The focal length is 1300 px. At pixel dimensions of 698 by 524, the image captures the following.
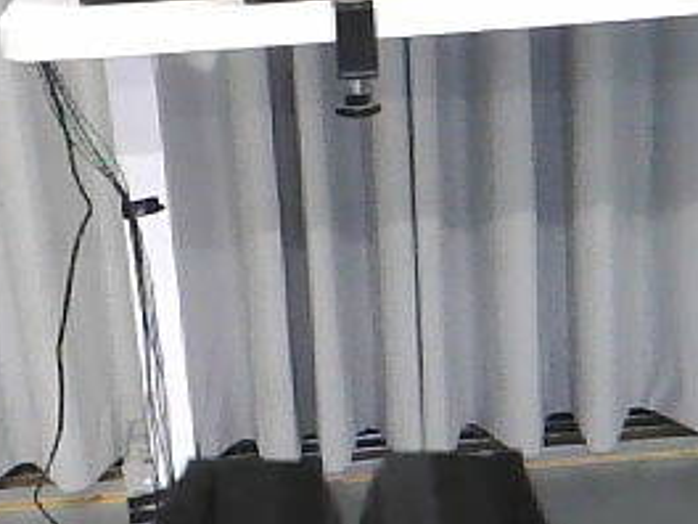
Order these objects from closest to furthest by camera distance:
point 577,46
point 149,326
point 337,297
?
point 149,326 < point 577,46 < point 337,297

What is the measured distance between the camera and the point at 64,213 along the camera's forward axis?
1.759m

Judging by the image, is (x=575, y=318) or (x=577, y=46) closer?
(x=577, y=46)

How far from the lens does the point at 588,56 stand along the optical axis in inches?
66.46

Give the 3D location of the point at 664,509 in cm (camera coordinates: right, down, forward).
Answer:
(43.5, 34.1, 181.8)

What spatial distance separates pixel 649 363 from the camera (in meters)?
1.932

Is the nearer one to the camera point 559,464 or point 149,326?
point 149,326

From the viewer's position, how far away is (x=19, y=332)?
181.9 cm

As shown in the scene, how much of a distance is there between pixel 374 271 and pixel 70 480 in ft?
1.749

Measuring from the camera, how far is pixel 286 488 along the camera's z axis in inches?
4.36

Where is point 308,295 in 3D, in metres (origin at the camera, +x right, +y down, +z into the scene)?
(-0.058, 0.046, 1.811)

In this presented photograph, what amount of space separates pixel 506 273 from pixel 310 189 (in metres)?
0.302

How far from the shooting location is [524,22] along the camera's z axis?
3.163 feet

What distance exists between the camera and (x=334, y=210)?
5.777 feet

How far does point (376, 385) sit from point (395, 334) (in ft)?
0.341

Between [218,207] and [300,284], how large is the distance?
0.157 metres

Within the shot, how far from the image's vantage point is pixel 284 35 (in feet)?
3.119

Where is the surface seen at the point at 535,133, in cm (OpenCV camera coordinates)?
(25.1, -17.3, 175.4)

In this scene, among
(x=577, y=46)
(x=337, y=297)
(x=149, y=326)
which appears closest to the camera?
(x=149, y=326)

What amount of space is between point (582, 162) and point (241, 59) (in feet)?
1.570

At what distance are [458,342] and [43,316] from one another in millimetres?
579

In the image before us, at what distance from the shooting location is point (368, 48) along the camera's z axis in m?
0.949

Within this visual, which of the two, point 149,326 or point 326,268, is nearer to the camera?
point 149,326
